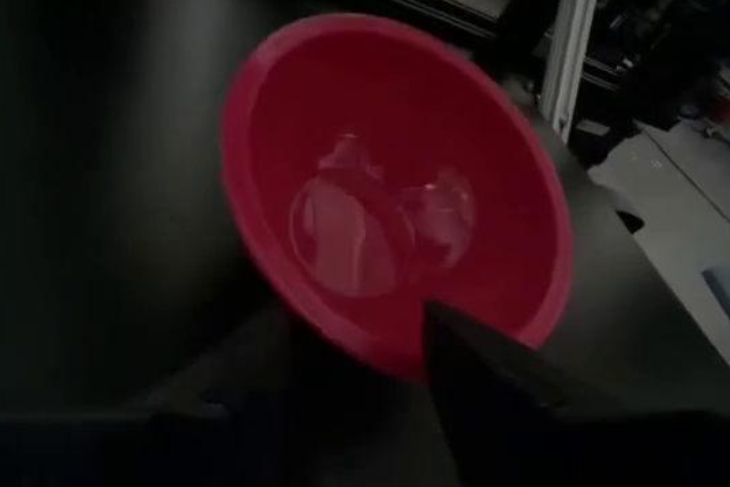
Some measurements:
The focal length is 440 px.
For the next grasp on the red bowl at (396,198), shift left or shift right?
right
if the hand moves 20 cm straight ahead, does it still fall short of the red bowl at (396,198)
no
